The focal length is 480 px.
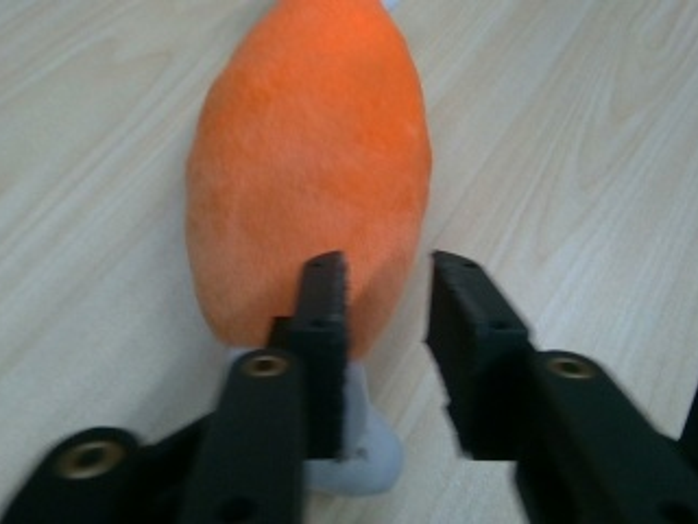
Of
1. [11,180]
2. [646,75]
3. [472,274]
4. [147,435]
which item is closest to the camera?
[472,274]

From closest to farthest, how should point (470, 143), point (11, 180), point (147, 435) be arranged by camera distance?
point (147, 435)
point (11, 180)
point (470, 143)

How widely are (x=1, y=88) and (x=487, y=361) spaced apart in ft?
0.659

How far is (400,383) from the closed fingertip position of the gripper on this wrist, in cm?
5.5

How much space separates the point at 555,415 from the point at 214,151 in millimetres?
98

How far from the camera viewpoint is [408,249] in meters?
0.130

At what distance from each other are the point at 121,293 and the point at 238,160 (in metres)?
0.070

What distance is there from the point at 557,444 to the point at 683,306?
0.157m

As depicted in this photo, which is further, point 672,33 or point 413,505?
point 672,33

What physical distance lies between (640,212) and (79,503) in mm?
210

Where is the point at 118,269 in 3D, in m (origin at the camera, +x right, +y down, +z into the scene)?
(-0.077, 0.003, 0.159)

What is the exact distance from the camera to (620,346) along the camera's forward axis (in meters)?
0.171

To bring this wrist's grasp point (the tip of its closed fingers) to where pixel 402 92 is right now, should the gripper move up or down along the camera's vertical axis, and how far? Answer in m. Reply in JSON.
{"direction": "up", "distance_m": 0.058}

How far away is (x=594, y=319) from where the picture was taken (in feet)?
0.569

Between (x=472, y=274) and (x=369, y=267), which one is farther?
(x=369, y=267)

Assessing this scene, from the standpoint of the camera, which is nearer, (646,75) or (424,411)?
(424,411)

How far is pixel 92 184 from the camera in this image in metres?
0.168

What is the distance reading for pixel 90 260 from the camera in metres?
0.158

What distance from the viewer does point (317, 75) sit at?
0.123m

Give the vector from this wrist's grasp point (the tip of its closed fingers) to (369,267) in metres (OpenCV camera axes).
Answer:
(-0.004, -0.006, 0.002)

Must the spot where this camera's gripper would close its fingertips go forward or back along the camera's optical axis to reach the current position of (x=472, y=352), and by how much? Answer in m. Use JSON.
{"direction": "back", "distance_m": 0.036}

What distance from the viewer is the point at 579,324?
0.172 metres

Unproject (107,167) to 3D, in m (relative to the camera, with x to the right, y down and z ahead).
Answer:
(-0.088, -0.034, 0.171)

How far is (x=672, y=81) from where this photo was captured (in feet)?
0.723

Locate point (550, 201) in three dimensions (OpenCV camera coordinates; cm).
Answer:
(8.0, -2.4, 18.9)

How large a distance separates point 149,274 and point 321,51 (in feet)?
0.299

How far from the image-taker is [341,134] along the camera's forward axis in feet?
0.388
